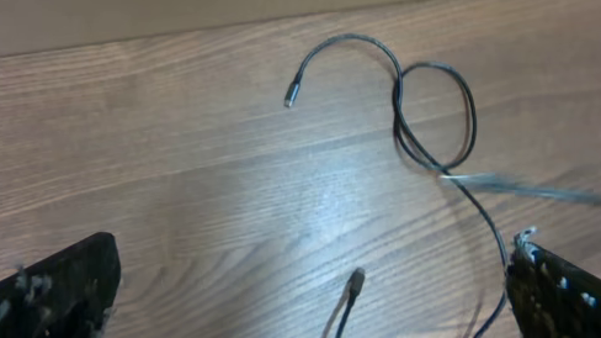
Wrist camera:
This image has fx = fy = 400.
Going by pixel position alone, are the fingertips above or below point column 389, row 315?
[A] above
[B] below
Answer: A
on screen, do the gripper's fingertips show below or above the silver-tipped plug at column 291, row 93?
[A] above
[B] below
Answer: B
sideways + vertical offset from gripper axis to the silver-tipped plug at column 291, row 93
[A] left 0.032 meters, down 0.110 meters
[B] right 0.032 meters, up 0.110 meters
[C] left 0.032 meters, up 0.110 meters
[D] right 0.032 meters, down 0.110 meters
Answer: A
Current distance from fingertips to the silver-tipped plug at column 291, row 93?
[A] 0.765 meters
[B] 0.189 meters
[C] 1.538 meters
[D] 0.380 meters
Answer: D
